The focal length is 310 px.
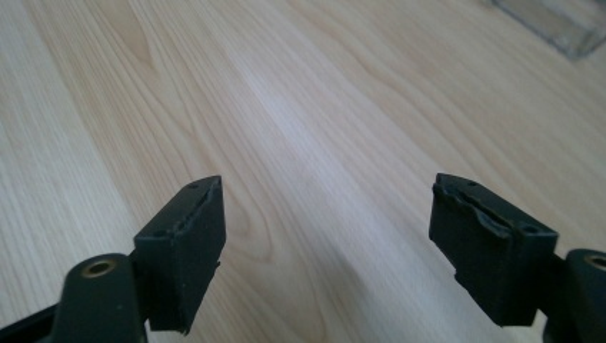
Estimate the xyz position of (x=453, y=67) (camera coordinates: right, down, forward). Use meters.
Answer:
(0.096, -0.066, 0.196)

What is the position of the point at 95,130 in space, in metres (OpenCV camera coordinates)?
(-0.091, -0.018, 0.135)

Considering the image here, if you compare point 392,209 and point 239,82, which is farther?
point 239,82

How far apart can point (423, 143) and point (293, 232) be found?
0.09 metres

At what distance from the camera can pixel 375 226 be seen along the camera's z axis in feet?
0.45

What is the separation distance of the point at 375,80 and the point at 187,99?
0.10 m

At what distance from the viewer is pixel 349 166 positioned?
0.489ft

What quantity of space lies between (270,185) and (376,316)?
0.223 feet

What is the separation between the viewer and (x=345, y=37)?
193 millimetres

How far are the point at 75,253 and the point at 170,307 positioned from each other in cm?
7.1

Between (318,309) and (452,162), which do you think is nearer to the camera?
(318,309)

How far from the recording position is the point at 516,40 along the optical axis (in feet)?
0.73

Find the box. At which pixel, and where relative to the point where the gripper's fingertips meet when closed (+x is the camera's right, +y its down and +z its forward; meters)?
(553,25), offset (0.185, -0.119, 0.126)

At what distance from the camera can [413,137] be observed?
164 millimetres

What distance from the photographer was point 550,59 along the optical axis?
8.56 inches

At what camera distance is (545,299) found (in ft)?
0.21

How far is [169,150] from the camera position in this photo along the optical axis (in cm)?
13.7

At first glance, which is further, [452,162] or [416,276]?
[452,162]
